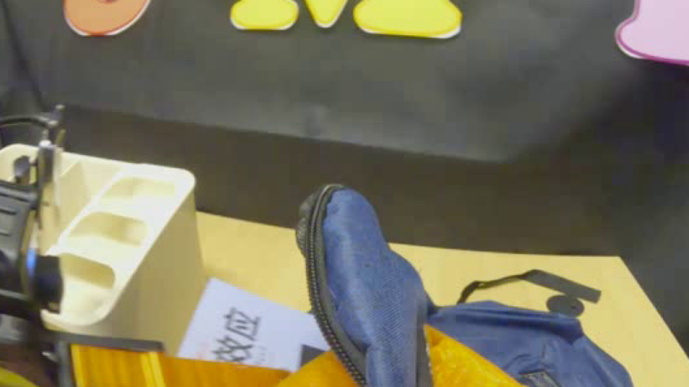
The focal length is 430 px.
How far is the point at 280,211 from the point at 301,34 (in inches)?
12.83

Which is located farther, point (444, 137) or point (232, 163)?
point (232, 163)

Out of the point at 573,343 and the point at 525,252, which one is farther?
the point at 525,252

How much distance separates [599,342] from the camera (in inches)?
17.23

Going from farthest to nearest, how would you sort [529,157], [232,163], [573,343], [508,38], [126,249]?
[232,163], [529,157], [508,38], [126,249], [573,343]

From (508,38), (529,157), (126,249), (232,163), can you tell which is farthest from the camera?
(232,163)

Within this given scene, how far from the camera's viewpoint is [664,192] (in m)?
0.507

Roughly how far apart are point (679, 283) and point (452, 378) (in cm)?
71.1

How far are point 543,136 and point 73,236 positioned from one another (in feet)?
1.921

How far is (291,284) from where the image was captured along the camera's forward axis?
22.10 inches

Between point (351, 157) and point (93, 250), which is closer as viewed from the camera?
point (93, 250)

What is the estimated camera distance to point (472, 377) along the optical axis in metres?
0.106

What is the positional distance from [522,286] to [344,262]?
0.514 m

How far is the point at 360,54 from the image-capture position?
1.832 feet

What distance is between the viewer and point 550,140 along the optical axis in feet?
1.697

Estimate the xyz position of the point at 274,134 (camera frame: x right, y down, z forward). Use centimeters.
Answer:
(-11.0, -10.0, 63.2)

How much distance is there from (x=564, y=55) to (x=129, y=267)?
565 mm

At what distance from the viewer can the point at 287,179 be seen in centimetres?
66.2

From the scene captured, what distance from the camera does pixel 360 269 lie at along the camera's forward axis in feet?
0.459

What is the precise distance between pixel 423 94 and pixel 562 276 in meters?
0.388

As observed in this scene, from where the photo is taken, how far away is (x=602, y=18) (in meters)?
0.415

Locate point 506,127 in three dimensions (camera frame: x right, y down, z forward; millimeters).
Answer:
(219, -100, 529)

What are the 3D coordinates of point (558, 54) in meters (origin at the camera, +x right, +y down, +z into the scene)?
(0.277, -0.204, 0.462)
